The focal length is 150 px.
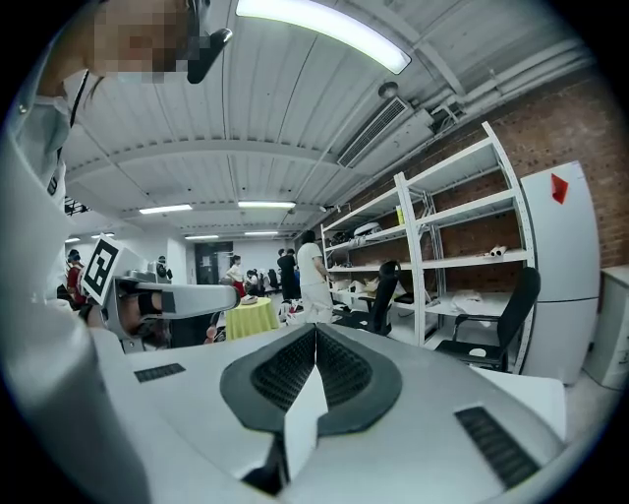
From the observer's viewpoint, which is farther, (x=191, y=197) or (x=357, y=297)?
(x=191, y=197)

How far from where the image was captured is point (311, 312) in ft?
6.989

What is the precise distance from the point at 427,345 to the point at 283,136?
3037 mm

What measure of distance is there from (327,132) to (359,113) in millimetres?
496

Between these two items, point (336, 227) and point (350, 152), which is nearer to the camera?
point (350, 152)

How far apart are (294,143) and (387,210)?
68.58 inches

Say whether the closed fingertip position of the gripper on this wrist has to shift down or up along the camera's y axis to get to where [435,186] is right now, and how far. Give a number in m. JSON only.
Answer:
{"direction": "up", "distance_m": 0.783}

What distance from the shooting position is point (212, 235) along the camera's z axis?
480.8cm

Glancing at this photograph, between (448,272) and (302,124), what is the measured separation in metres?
2.596

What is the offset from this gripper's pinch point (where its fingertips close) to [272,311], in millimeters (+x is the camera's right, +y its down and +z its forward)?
(-561, 751, 1698)

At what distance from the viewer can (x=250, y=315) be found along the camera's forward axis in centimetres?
152.8

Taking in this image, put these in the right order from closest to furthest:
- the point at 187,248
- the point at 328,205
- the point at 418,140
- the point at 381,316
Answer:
the point at 381,316 → the point at 418,140 → the point at 328,205 → the point at 187,248

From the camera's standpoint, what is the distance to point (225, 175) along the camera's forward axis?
7.677 ft

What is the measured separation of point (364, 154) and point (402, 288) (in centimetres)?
193.1

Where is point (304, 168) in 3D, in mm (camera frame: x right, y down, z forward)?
(-227, -1496, 2542)

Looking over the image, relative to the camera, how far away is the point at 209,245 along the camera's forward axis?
5.463m

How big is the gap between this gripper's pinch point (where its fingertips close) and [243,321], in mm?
1777

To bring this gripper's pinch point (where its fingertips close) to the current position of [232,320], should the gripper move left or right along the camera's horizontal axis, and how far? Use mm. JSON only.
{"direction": "left", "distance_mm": 974}

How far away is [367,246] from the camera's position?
9.256ft

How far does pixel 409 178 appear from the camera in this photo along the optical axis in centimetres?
188.0

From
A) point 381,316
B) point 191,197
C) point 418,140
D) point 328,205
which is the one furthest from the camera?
point 328,205

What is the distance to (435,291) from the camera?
1585 millimetres

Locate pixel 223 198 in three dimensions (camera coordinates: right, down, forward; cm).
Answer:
(-223.7, -123.7, 313.3)

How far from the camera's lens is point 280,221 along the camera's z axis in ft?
17.950

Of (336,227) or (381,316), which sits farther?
(336,227)

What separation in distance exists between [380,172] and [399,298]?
6.438ft

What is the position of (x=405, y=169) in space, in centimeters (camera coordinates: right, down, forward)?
(136.2, -122.3, 191.4)
